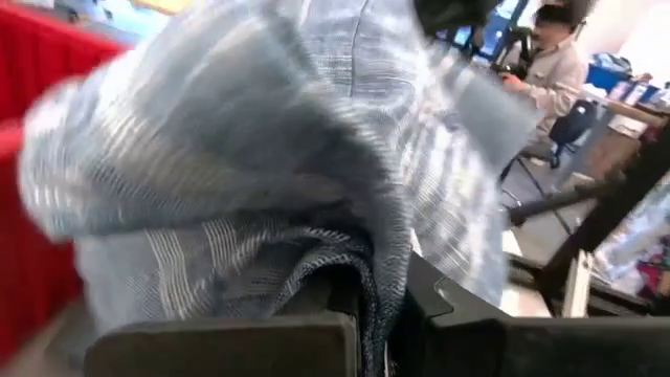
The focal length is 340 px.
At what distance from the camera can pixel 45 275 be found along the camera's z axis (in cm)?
27.5

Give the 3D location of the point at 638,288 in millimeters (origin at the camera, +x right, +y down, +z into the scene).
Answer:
(1961, 630, 2191)

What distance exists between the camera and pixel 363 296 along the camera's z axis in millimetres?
70

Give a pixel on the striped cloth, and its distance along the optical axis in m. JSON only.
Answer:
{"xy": [369, 273], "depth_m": 0.075}

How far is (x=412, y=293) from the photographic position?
0.07 metres

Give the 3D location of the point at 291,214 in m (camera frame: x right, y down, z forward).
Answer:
(-0.013, 0.006, 0.093)

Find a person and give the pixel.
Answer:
(549, 63)

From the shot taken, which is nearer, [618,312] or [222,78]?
[222,78]

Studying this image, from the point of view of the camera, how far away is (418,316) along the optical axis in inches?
2.41

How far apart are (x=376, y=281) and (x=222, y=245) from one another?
0.04 metres

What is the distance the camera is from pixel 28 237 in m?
0.24

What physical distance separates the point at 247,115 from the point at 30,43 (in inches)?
16.82

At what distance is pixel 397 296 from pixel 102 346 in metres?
0.05

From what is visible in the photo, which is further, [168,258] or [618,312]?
[618,312]

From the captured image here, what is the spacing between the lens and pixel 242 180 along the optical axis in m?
0.09

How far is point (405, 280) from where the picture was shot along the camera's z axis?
73 millimetres

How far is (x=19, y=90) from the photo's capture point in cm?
37.8

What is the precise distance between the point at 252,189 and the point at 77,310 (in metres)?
0.36

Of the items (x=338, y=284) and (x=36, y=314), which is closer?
(x=338, y=284)
